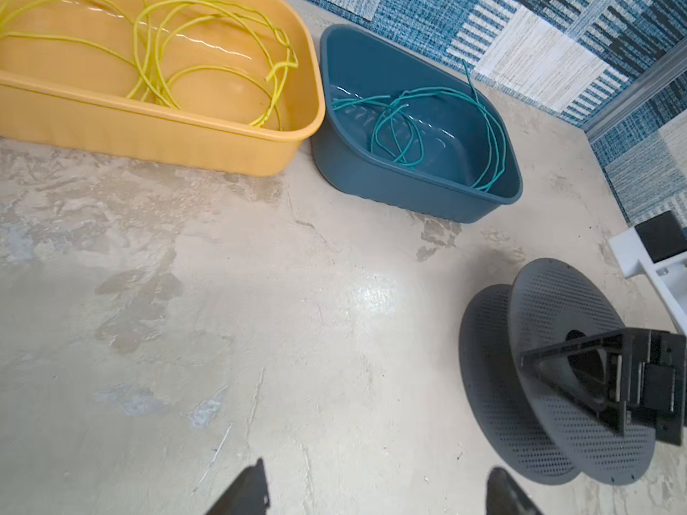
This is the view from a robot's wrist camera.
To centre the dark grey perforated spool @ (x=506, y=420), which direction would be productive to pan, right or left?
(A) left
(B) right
B
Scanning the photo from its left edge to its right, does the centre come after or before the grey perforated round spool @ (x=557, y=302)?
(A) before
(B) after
A
